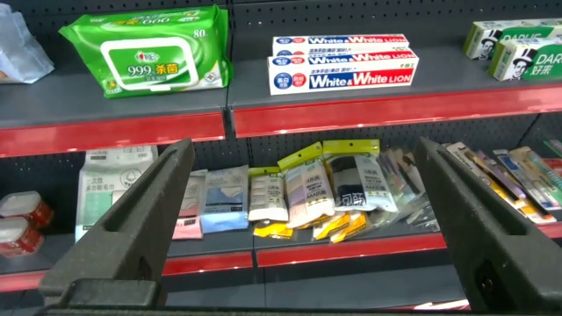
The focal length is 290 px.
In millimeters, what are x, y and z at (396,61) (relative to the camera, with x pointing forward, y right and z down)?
(404, 162, -135)

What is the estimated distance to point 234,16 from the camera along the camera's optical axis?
23.78 inches

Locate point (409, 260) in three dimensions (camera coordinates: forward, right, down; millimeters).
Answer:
(1057, 472, 370)

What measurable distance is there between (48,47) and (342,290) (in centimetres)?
103.8

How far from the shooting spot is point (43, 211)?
759 mm

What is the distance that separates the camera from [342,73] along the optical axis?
40.7 centimetres

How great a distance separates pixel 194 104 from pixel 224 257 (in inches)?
16.93

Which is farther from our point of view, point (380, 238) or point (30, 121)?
point (380, 238)

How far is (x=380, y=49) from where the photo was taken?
0.427 m

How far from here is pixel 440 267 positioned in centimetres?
104.5

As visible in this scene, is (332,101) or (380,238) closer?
(332,101)

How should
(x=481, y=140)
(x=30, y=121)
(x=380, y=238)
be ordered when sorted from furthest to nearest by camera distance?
(x=481, y=140) → (x=380, y=238) → (x=30, y=121)

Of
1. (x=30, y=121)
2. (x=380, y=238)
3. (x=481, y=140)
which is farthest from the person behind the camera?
(x=481, y=140)

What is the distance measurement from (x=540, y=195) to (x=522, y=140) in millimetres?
188

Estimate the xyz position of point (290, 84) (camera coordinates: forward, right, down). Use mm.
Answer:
(412, 15, -104)

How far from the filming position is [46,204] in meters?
0.787

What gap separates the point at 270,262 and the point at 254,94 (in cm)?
45.2

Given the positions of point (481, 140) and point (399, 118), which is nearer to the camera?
point (399, 118)

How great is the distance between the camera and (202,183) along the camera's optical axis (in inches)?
31.28

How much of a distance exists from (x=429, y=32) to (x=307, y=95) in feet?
1.163

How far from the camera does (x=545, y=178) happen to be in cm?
86.4

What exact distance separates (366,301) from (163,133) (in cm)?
88.4

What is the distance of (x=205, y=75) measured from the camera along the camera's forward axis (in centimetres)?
42.2
